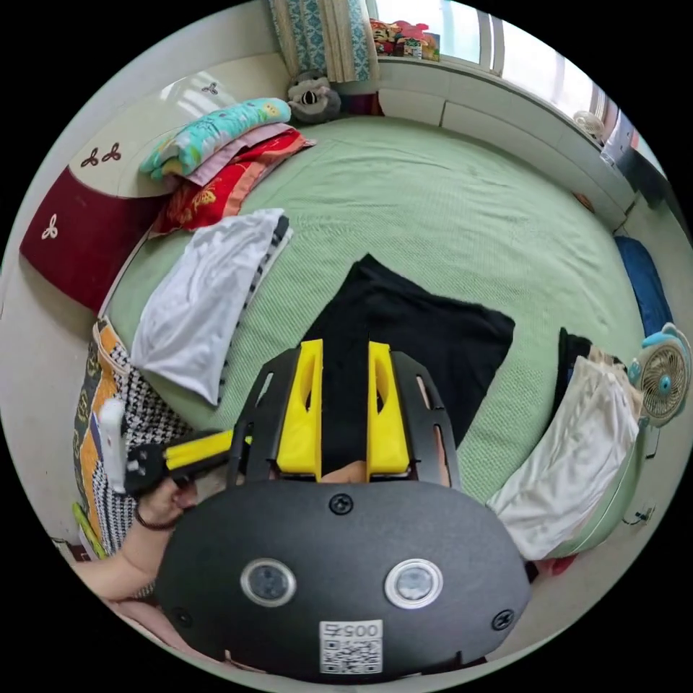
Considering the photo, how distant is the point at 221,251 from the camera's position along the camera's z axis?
391 millimetres

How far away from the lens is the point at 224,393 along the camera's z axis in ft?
1.276

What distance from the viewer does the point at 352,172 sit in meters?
0.558

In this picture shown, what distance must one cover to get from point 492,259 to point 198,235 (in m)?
0.796

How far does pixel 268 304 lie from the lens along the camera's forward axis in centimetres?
41.7

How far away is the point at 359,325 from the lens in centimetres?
38.3

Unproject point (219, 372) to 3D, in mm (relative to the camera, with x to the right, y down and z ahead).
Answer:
(-267, 45, 364)

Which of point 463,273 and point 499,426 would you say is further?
point 463,273

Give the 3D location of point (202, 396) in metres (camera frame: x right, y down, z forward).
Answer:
(-0.345, 0.107, 0.392)

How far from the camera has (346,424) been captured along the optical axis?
13.51 inches

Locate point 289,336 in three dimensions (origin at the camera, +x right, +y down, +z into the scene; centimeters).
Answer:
(-12.3, -3.0, 39.6)

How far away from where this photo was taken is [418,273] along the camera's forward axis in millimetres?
406

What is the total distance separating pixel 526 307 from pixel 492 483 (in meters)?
0.395

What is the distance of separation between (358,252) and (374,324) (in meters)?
0.186

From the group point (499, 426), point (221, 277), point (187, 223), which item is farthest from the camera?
point (187, 223)

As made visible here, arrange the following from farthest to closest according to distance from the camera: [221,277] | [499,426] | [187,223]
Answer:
1. [187,223]
2. [221,277]
3. [499,426]

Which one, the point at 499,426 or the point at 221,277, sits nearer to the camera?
the point at 499,426

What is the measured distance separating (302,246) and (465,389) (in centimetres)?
48.2

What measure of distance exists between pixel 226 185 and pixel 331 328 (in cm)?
70.7

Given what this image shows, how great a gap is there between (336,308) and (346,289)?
49 mm

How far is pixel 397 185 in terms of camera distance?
514mm

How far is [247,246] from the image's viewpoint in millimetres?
373

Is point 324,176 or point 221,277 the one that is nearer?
point 221,277
